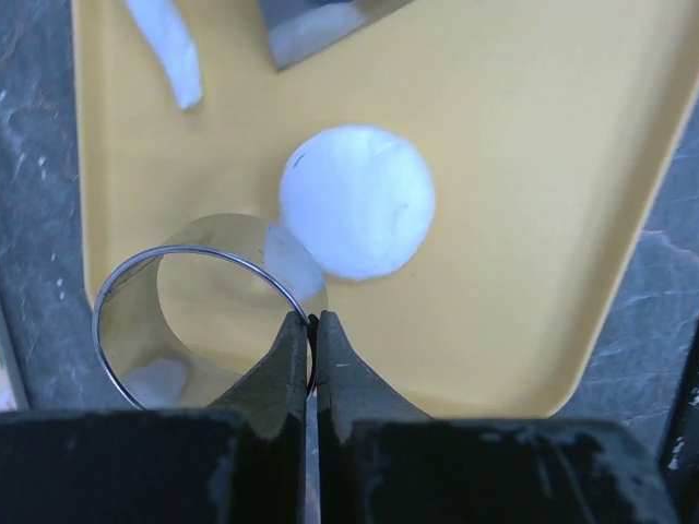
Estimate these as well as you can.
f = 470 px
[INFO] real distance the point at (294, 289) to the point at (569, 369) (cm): 13
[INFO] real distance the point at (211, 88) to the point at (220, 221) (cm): 6
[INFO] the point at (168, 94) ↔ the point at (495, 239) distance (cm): 14
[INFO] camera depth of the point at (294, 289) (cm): 14
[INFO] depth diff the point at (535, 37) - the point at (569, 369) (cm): -3
